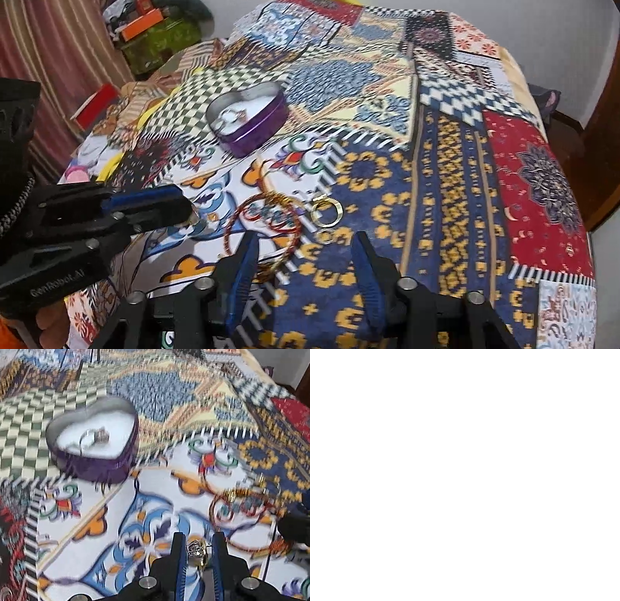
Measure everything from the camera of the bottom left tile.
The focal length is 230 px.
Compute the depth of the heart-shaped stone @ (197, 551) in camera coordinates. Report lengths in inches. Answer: 5.5in
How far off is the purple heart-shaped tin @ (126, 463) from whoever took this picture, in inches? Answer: 8.3in
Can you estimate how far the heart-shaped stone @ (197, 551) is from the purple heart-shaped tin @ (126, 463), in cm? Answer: 10.7cm
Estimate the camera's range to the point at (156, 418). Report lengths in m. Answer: 0.276m
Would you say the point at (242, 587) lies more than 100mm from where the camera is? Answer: no
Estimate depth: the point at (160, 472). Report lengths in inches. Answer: 7.7in
